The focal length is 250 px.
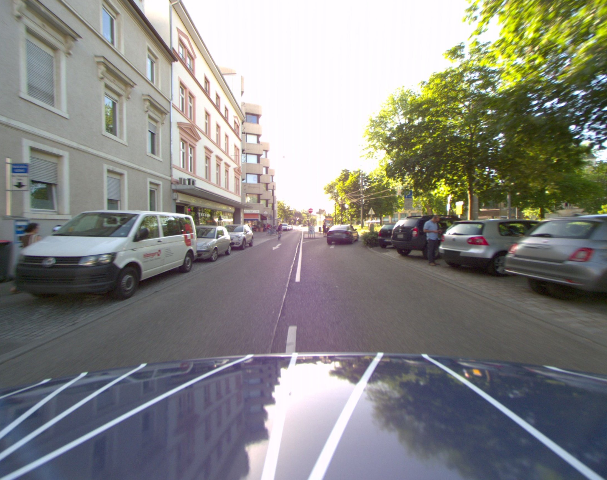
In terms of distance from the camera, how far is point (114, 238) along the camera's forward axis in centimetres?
533

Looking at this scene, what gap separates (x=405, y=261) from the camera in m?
10.3

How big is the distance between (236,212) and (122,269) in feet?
91.1

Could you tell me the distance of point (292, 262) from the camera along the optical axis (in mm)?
10960

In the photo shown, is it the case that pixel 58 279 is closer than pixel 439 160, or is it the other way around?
pixel 58 279

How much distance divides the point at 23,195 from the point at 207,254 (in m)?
5.46

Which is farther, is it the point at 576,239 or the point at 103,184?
the point at 103,184

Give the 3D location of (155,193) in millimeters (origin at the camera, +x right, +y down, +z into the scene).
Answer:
(-8372, -2655, 13846)

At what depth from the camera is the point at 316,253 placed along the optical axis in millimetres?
13601

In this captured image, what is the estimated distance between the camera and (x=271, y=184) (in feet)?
228

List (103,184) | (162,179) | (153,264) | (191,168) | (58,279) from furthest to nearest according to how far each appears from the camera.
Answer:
(191,168), (162,179), (103,184), (153,264), (58,279)

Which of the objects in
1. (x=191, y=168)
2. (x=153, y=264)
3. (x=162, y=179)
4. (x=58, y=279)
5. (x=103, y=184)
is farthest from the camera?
(x=191, y=168)

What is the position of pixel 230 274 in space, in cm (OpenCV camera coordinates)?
(-255, 116, 869)

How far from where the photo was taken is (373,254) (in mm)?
12918

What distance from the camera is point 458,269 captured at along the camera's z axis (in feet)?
25.5

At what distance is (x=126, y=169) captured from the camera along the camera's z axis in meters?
11.2

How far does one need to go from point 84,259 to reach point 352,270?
7221mm

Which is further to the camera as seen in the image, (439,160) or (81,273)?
(439,160)

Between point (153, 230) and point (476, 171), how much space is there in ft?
39.0

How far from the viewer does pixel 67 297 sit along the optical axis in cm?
437

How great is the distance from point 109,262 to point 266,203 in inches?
2221

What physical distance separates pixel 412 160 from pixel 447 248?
5750 millimetres

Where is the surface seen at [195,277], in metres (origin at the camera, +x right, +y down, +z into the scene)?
(-3.58, 1.21, 8.25)
